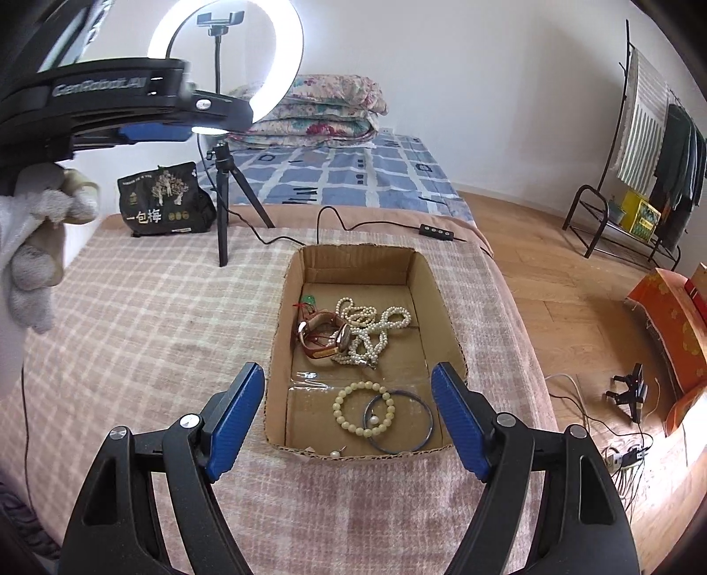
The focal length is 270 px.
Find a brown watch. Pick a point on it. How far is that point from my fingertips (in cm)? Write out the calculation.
Where the fingertips would meet: pixel (349, 368), depth ~ 12.9 cm
Brown watch: pixel (340, 338), depth ~ 29.2 cm
Ahead = object depth - fingertip depth = 29.2 - 12.9 = 16.3 cm
Right of the fingertips ~ -0.9 cm
Down from the fingertips ~ 1.2 cm
Distance = sqrt(ahead**2 + right**2 + down**2) = sqrt(16.3**2 + (-0.9)**2 + 1.2**2) = 16.4 cm
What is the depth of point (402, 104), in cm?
123.8
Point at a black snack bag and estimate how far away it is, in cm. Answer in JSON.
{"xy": [165, 200], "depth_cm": 44.7}
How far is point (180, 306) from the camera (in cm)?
35.0
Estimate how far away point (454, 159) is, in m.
1.44
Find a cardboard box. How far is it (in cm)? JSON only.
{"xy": [381, 276], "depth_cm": 38.7}
